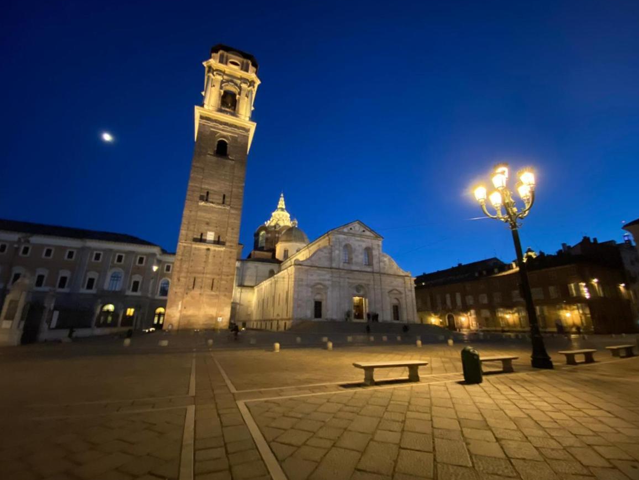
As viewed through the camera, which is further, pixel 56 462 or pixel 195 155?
pixel 195 155

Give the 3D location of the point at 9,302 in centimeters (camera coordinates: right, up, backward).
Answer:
(-1980, -398, -1806)

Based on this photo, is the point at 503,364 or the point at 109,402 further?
the point at 503,364

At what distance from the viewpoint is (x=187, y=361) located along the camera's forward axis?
10722 millimetres

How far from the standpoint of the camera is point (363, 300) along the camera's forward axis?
36.2m

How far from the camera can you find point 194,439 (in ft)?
11.2

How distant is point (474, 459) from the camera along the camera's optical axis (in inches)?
114

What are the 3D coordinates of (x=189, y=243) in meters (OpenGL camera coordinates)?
(-15.55, -0.43, -33.69)

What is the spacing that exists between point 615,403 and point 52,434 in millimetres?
8776

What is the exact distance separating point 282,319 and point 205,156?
23951mm

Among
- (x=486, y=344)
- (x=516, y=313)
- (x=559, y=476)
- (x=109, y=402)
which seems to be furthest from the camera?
(x=516, y=313)

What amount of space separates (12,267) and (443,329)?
173ft

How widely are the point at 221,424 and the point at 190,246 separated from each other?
108ft

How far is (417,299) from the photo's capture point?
50.0 metres

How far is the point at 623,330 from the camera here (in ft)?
100.0

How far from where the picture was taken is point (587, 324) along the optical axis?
98.9 feet

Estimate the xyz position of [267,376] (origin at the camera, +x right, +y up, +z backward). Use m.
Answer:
(-1.40, -3.72, -7.58)

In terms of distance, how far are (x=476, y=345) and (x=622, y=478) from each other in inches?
683

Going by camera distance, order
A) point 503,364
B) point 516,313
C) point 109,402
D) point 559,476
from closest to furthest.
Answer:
point 559,476
point 109,402
point 503,364
point 516,313

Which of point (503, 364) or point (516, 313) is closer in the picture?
point (503, 364)

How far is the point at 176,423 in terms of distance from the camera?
3.98 m

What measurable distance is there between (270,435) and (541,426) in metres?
3.71

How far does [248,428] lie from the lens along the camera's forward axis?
380cm
